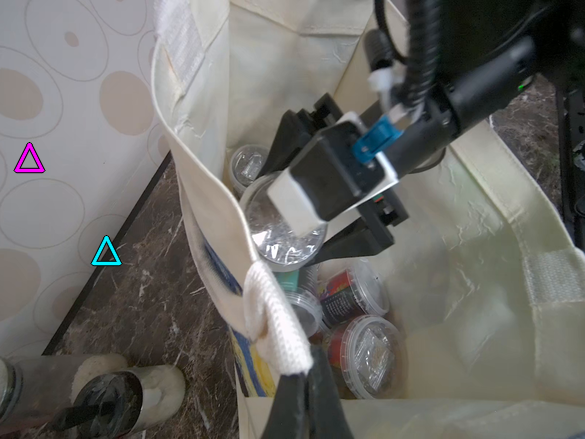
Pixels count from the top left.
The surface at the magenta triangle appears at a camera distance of 37.3 cm.
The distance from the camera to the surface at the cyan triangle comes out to 48.6 cm.
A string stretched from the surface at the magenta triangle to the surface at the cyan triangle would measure 18.3 cm.
